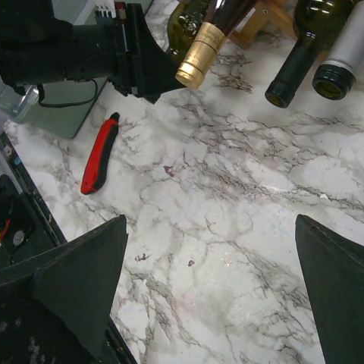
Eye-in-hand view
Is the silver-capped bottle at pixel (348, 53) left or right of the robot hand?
right
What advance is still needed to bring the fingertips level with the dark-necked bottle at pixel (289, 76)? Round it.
around 0.20 meters
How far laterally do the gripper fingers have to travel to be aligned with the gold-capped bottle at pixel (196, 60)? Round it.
0.02 meters left
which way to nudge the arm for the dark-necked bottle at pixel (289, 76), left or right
right
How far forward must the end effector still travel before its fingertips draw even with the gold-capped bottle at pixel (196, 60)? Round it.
around 0.21 meters
